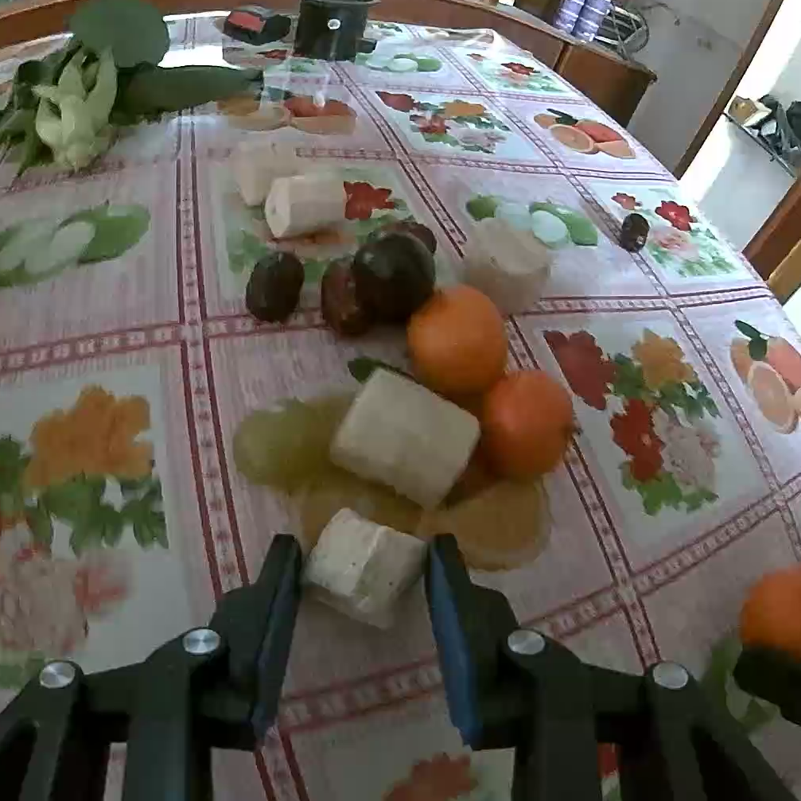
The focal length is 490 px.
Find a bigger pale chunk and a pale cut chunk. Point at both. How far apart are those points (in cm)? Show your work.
Bigger pale chunk: at (404, 436), depth ≈ 12.7 cm
Pale cut chunk: at (364, 576), depth ≈ 10.5 cm
Difference across the image ≈ 3.2 cm
Depth difference = 12.7 - 10.5 = 2.2 cm
Distance = √(difference across the image² + depth difference²) = √(3.2² + 2.2²) = 3.9 cm
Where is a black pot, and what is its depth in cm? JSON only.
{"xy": [332, 21], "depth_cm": 30.0}
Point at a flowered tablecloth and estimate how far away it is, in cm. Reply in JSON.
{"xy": [90, 351], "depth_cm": 14.6}
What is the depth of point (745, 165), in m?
0.832
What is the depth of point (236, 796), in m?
0.092
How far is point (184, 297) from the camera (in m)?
0.165
